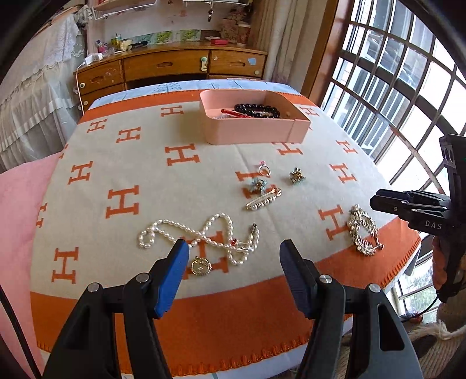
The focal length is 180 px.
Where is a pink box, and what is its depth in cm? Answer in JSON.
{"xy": [250, 132], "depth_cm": 26.5}
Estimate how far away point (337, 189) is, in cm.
24.7
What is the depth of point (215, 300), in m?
0.144
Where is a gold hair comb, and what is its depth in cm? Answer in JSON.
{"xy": [362, 230], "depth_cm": 20.7}
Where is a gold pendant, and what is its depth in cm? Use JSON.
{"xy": [201, 265], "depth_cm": 16.1}
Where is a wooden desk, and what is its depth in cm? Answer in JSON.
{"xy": [174, 67], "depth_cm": 77.1}
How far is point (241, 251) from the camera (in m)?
0.173
